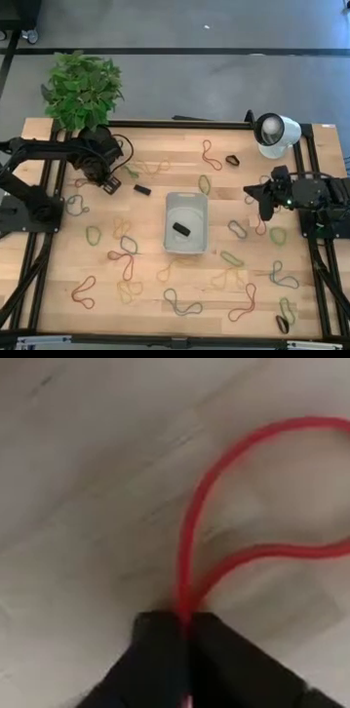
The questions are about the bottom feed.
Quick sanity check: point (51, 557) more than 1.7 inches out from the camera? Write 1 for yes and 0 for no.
1
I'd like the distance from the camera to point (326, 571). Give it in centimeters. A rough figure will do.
~9 centimeters
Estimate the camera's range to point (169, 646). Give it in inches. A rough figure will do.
~3 inches
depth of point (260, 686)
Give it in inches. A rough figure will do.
~3 inches
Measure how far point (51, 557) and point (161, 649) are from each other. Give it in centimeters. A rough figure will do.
~2 centimeters
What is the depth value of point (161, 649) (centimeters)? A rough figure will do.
~9 centimeters
